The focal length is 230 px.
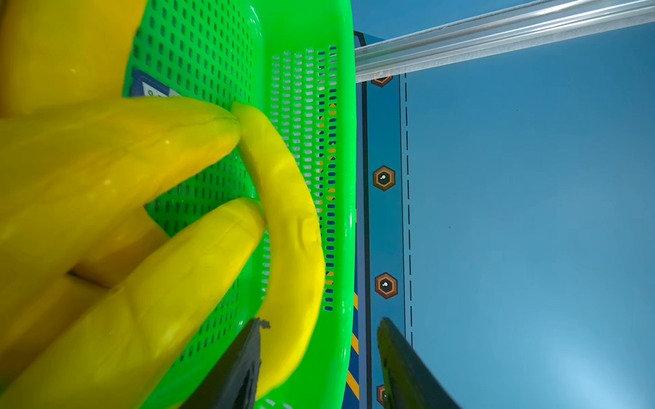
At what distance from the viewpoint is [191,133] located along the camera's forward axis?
0.100 metres

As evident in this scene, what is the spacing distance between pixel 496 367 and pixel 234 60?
54.3 centimetres

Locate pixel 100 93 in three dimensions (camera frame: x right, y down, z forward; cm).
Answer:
(-8.8, -4.0, 9.2)

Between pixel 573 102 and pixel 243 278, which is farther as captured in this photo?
pixel 573 102

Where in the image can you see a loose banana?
(294, 230)

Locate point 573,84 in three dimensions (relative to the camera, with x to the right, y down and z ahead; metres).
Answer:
(0.387, -0.164, 0.349)

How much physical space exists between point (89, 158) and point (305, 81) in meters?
0.208

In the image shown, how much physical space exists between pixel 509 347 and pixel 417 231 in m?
0.214

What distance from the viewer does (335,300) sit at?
206 mm

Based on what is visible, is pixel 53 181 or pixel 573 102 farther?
pixel 573 102

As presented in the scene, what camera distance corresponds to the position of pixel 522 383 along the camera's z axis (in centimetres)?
35.8

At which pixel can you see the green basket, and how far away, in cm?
(349,176), 22.1 cm

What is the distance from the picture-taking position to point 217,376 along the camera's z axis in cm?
6.6

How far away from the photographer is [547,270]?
13.83 inches

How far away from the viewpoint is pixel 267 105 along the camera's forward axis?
249 mm

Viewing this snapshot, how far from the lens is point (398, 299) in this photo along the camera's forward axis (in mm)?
428

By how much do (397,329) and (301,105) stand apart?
8.44 inches

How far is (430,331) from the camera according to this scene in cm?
40.7

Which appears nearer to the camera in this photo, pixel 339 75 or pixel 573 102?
pixel 339 75
